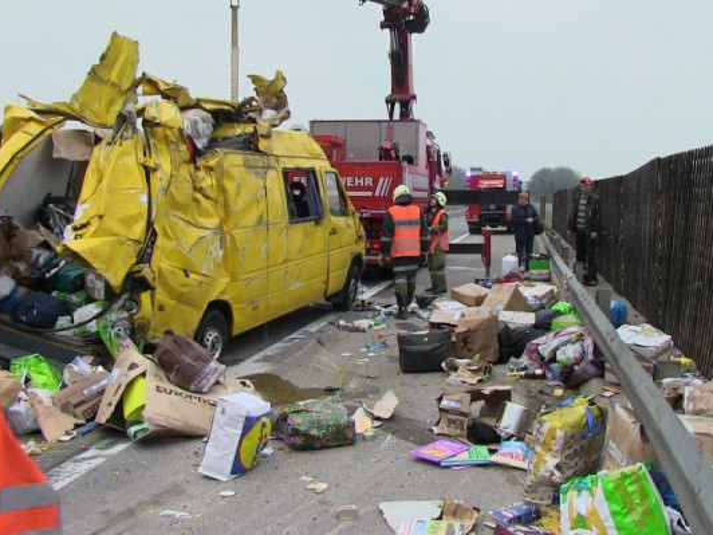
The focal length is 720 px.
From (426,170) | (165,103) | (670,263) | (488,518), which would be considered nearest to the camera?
(488,518)

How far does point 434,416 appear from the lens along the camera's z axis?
5766 mm

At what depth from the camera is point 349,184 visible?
44.7 ft

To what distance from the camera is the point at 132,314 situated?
5.99 metres

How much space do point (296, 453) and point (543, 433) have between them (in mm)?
1764

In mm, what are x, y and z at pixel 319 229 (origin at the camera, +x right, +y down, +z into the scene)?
(-470, -478, 9213)

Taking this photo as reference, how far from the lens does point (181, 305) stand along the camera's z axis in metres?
6.37

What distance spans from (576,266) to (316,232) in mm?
3977

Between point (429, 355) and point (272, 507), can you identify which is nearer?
point (272, 507)

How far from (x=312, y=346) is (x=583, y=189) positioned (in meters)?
7.59

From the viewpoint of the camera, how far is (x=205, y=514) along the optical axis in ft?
13.2

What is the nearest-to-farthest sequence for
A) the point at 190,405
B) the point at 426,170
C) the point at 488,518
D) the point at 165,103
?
the point at 488,518 < the point at 190,405 < the point at 165,103 < the point at 426,170

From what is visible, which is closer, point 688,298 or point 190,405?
point 190,405

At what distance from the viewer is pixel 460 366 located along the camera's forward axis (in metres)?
6.90

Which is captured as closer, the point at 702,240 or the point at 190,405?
the point at 190,405

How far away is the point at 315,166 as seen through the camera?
9447mm

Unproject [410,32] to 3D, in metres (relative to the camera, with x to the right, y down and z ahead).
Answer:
(1.53, -6.60, 20.41)

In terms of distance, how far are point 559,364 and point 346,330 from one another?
342 centimetres

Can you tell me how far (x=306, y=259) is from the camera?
28.9 ft

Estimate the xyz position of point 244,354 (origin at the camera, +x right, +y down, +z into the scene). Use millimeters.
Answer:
(-1223, 952, 7899)

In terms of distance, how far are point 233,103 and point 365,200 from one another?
5.79m

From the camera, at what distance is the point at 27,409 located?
528cm

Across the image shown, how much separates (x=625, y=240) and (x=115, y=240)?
8.68 metres
